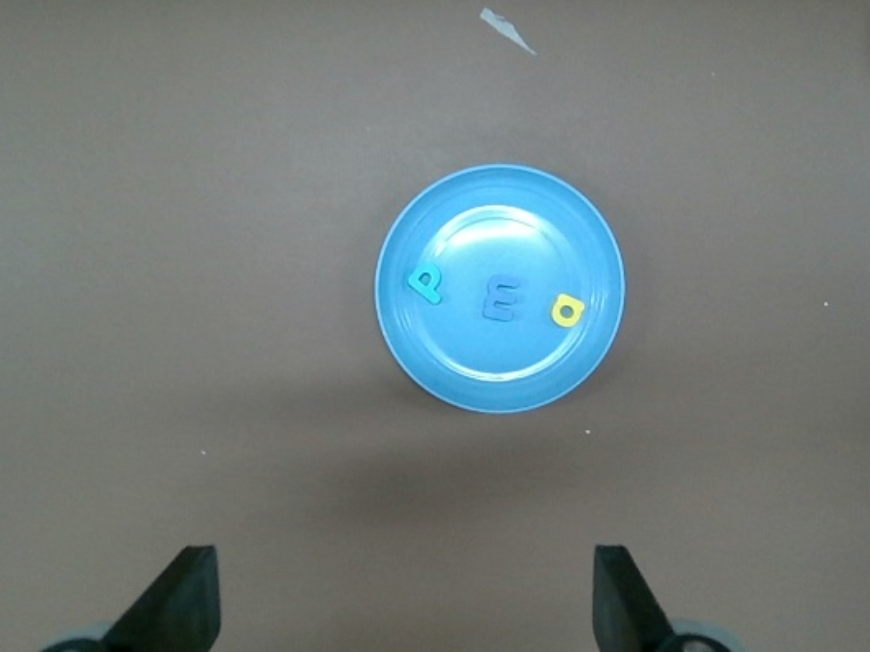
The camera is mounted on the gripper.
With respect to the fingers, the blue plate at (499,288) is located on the right.
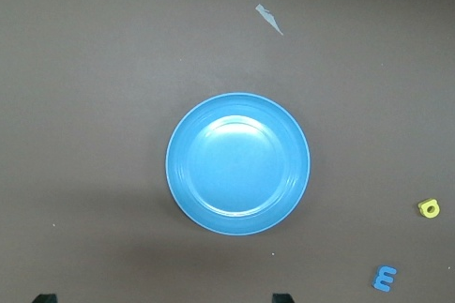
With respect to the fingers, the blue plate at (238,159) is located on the right.
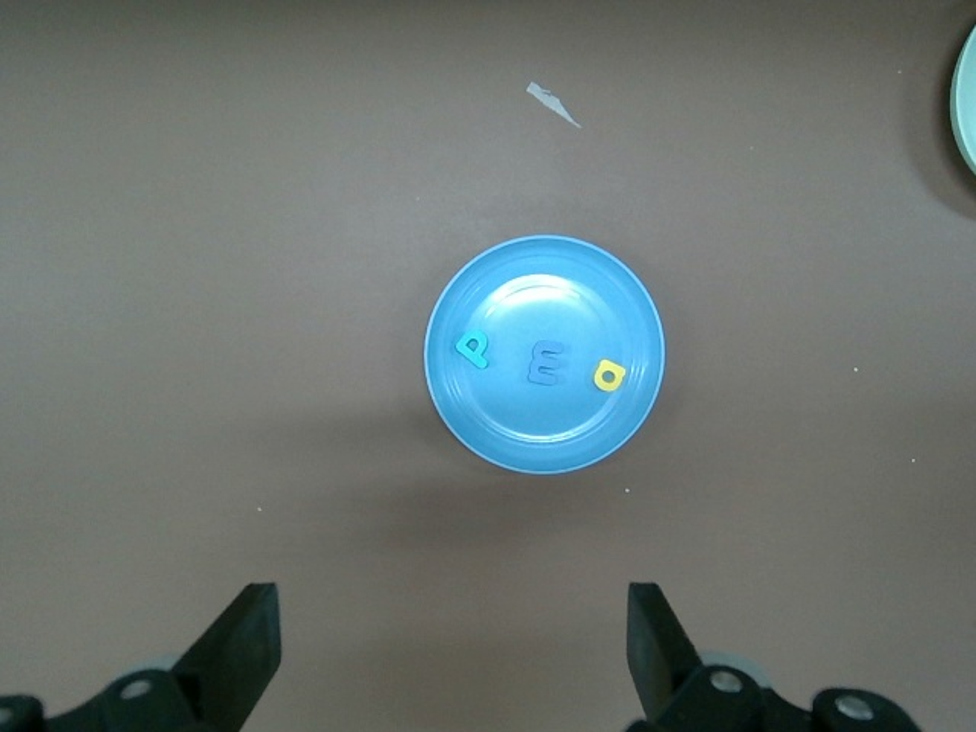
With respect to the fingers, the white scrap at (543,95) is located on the right.
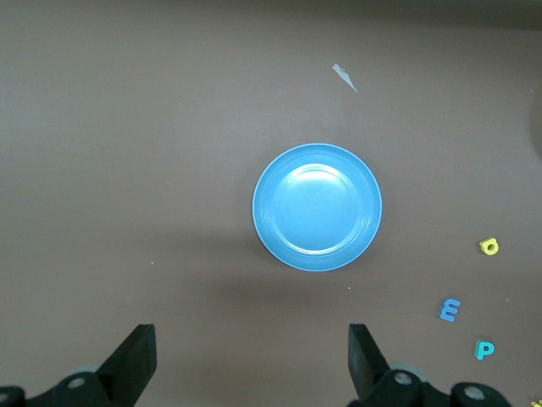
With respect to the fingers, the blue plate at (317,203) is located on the right.
